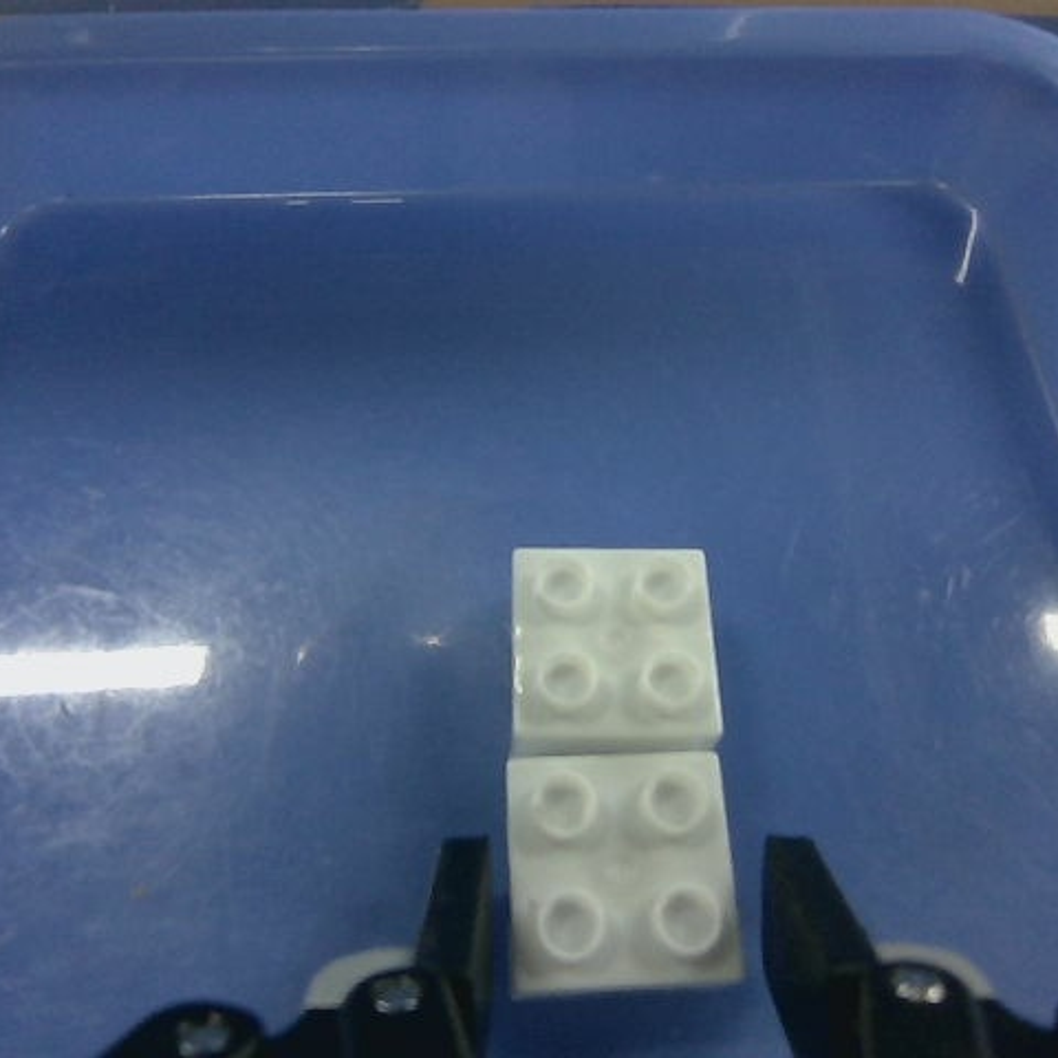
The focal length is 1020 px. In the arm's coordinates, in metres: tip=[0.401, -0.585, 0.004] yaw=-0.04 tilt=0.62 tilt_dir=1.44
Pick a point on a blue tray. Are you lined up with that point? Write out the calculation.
Blue tray: pixel (250, 320)
Spot straight below the gripper: (628, 904)
Gap right in the picture ~ -0.074 m
Gap up in the picture ~ 0.115 m
Picture right, in the arm's axes = (cos(yaw), sin(yaw)) = (cos(-0.04), sin(-0.04)) = (0.999, -0.040)
Picture up, in the arm's axes = (-sin(yaw), cos(yaw)) = (0.040, 0.999)
Move = gap right * picture right + gap up * picture up = -0.074 * (0.999, -0.040) + 0.115 * (0.040, 0.999) = (-0.069, 0.118) m
Goal = tip + move = (0.401, -0.585) + (-0.069, 0.118) = (0.332, -0.467) m
Distance to move = sqrt((-0.069)**2 + 0.118**2) = 0.137 m
Lined up (within 0.02 m)? 0.137 >= 0.02, so no
